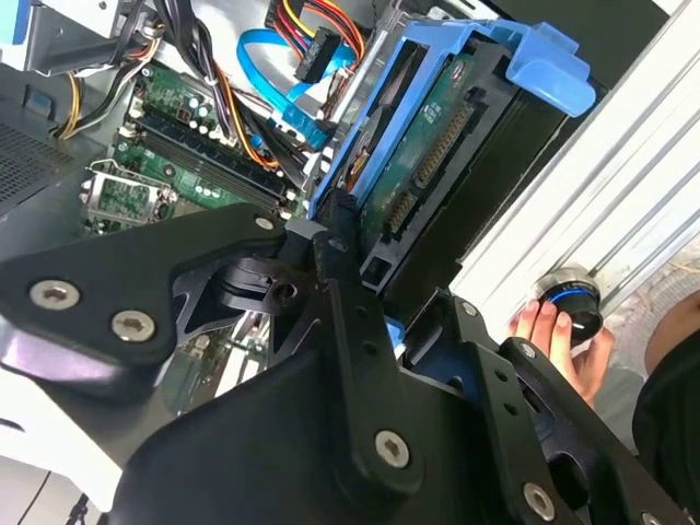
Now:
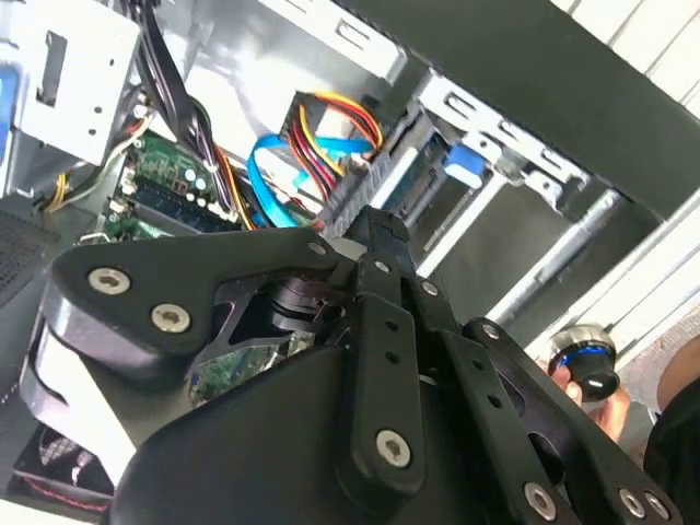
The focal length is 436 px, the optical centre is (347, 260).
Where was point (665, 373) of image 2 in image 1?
[653, 335]
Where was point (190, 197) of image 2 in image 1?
[193, 125]
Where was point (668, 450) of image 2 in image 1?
[656, 407]
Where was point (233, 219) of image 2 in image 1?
[232, 143]
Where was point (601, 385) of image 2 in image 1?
[583, 327]
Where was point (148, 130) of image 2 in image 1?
[154, 60]
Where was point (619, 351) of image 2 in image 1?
[604, 298]
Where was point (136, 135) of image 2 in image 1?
[143, 61]
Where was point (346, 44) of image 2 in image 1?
out of view
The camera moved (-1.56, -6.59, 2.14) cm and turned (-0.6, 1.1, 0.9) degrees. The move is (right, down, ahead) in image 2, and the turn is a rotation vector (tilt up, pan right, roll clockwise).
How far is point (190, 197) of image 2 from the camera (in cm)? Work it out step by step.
In image 1: (193, 125)
Lens distortion: small
With the camera's turn undone = (193, 125) rotated by (0.6, -1.1, -0.9) degrees = (181, 122)
Parallax in y = 122 - 197 = -75 px
Pixels from centre = 122 - 260 = -138 px
Depth = (focal length * move down - pixels from centre * move ahead) / parallax = (436 * (-6.59) - (-138) * 2.14) / (-75) = (-2873.24 - (-295.32)) / (-75) = -2577.92 / (-75) = 34.4 cm
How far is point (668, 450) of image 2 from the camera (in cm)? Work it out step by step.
In image 1: (656, 407)
Lens distortion: small
With the camera's turn undone = (656, 407) rotated by (0.6, -1.1, -0.9) degrees = (645, 395)
Parallax in y = 395 - 450 = -55 px
Pixels from centre = 395 - 260 = 135 px
Depth = (focal length * move down - pixels from centre * move ahead) / parallax = (436 * (-6.59) - 135 * 2.14) / (-55) = (-2873.24 - 288.9) / (-55) = -3162.14 / (-55) = 57.5 cm
